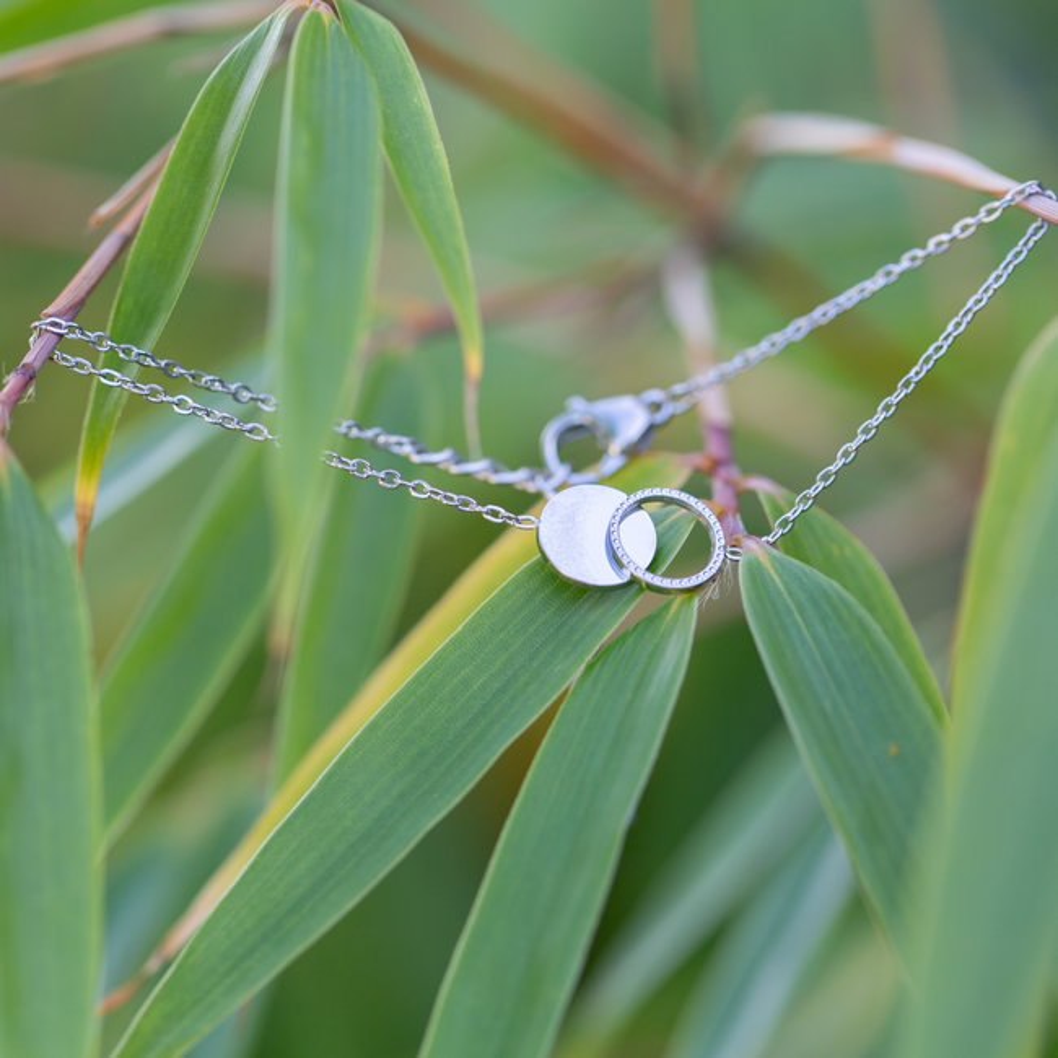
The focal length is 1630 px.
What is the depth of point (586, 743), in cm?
14.0
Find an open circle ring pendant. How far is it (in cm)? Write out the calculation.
Position in the image: (687, 507)
Opposite edges: (612, 513), (723, 563)
Size in pixels = √((723 − 612)² + (563 − 513)²) = 122 px
True size ≈ 1.1 cm
Distance = focal length × true size / size in pixels = 1630 × 1.1 / 122 = 14.7 cm
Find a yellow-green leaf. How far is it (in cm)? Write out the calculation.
Position in the image: (318, 259)
Opposite edges: (298, 557), (332, 15)
Size in pixels = √((332 − 298)² + (557 − 15)²) = 543 px
True size ≈ 4.4 cm
Distance = focal length × true size / size in pixels = 1630 × 4.4 / 543 = 13.2 cm
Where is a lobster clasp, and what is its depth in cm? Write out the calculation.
Position in the image: (604, 428)
Opposite edges: (544, 464), (650, 409)
Size in pixels = √((650 − 544)² + (464 − 409)²) = 119 px
True size ≈ 1.3 cm
Distance = focal length × true size / size in pixels = 1630 × 1.3 / 119 = 17.8 cm
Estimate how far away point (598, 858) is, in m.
0.138
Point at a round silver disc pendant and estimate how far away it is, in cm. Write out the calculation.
Position in the image: (591, 536)
Opposite edges: (541, 520), (653, 554)
Size in pixels = √((653 − 541)² + (554 − 520)²) = 117 px
True size ≈ 1.1 cm
Distance = focal length × true size / size in pixels = 1630 × 1.1 / 117 = 15.3 cm
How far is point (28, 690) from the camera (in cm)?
13.4
